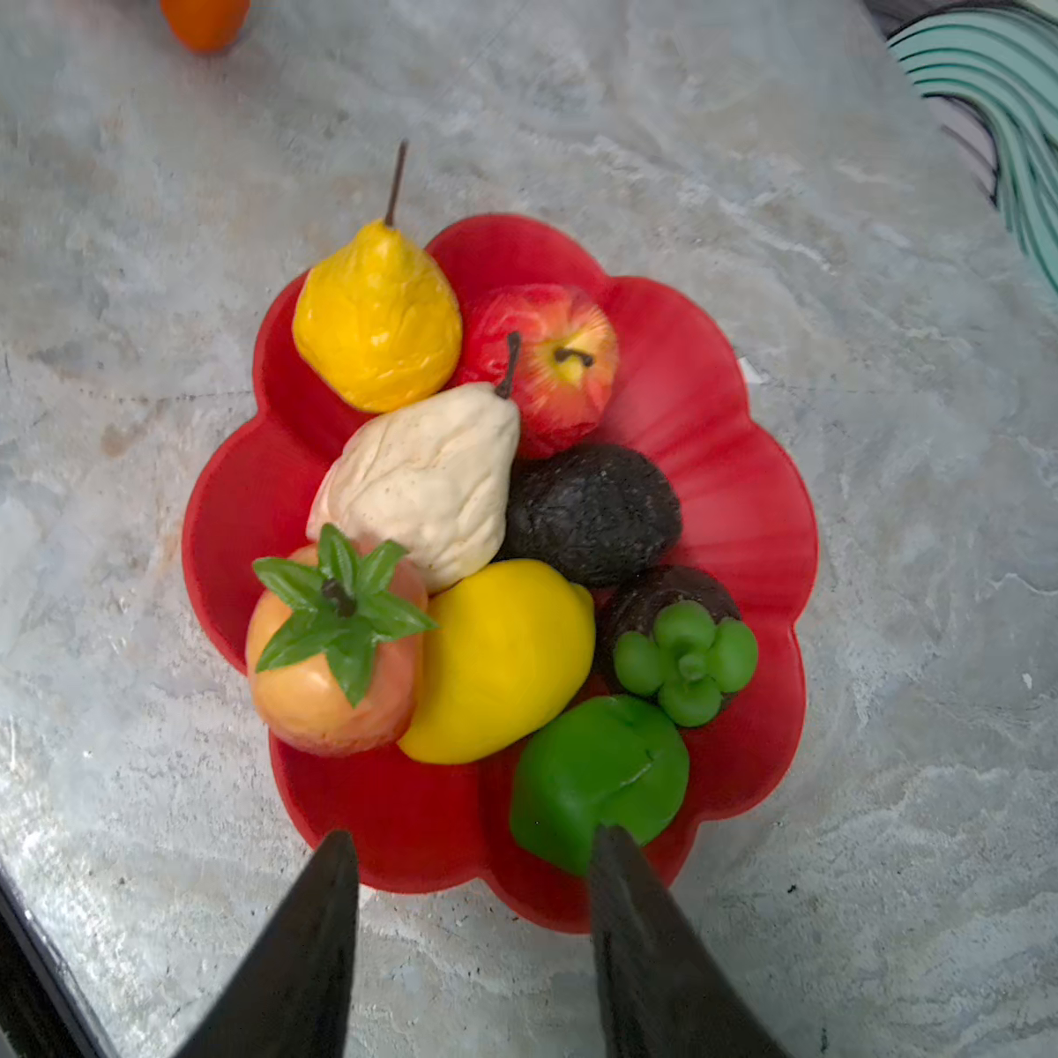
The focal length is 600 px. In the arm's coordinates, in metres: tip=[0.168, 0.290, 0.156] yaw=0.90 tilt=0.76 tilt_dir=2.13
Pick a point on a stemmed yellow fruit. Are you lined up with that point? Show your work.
Stemmed yellow fruit: pixel (375, 328)
Spot straight below the gripper: (364, 762)
Gap right in the picture ≈ -0.007 m
Gap up in the picture ≈ 0.128 m
Picture right, in the arm's axes = (cos(yaw), sin(yaw)) = (cos(0.90), sin(0.90)) = (0.622, 0.783)
Picture up, in the arm's axes = (-sin(yaw), cos(yaw)) = (-0.783, 0.622)
Move = gap right × picture right + gap up × picture up = -0.007 × (0.622, 0.783) + 0.128 × (-0.783, 0.622) = (-0.105, 0.074) m
New position = tip + move = (0.168, 0.290) + (-0.105, 0.074) = (0.063, 0.364) m
Length of the move = √((-0.105)² + 0.074²) = 0.128 m
Lined up (within 0.02 m)? 0.128 ≥ 0.02, so no
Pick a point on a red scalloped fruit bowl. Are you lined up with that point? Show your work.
Red scalloped fruit bowl: pixel (422, 817)
Spot straight below the gripper: (364, 762)
Gap right in the picture ≈ 0.020 m
Gap up in the picture ≈ -0.017 m
Picture right, in the arm's axes = (cos(yaw), sin(yaw)) = (cos(0.90), sin(0.90)) = (0.622, 0.783)
Picture up, in the arm's axes = (-sin(yaw), cos(yaw)) = (-0.783, 0.622)
Move = gap right × picture right + gap up × picture up = 0.020 × (0.622, 0.783) + (-0.017) × (-0.783, 0.622) = (0.026, 0.005) m
New position = tip + move = (0.168, 0.290) + (0.026, 0.005) = (0.194, 0.295) m
Length of the move = √(0.026² + 0.005²) = 0.026 m
Lined up (within 0.02 m)? 0.026 ≥ 0.02, so no
